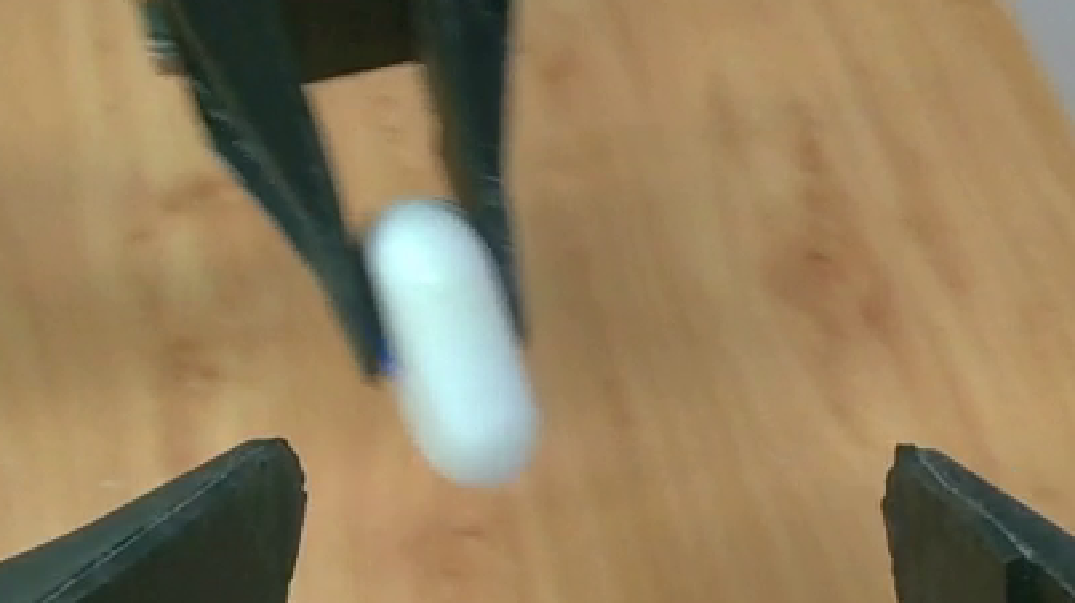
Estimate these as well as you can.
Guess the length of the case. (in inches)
2.5
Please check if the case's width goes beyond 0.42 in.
Yes.
